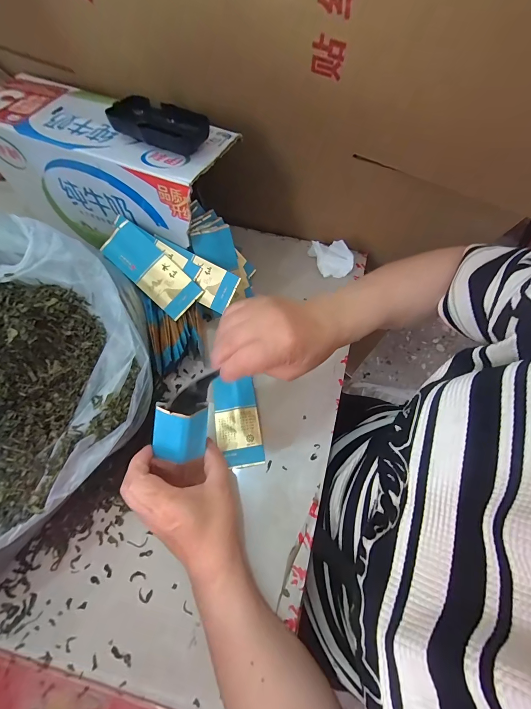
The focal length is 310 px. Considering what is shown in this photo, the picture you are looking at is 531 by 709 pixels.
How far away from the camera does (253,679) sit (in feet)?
0.79

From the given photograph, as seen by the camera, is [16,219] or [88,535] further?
[88,535]

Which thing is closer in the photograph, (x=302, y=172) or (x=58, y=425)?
(x=58, y=425)

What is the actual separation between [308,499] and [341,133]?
503 mm

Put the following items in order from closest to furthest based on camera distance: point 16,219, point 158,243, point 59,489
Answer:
point 59,489 → point 16,219 → point 158,243

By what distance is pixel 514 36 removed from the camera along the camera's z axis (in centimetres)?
17.7

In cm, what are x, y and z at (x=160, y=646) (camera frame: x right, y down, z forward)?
(-9.7, 27.1, 29.8)

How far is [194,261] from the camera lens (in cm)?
40.6

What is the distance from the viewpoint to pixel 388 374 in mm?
1139

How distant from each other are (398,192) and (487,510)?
0.53 metres

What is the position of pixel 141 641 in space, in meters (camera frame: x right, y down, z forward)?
(-0.116, 0.268, 0.300)

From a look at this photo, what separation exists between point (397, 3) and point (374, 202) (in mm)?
380

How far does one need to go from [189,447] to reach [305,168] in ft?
1.66

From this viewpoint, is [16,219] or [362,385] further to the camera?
[362,385]

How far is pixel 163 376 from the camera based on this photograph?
1.389ft

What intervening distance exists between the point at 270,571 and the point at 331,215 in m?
0.61

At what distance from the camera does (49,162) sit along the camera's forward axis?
1.261 feet

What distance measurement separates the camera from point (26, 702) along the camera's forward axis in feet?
0.93

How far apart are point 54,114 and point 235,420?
0.44 metres

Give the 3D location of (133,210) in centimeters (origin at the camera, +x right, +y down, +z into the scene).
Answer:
(-16.9, -18.6, 39.2)

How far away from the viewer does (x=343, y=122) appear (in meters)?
0.42

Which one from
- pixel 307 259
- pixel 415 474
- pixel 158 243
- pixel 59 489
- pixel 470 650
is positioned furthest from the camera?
pixel 307 259

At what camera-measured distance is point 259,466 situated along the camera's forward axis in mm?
370
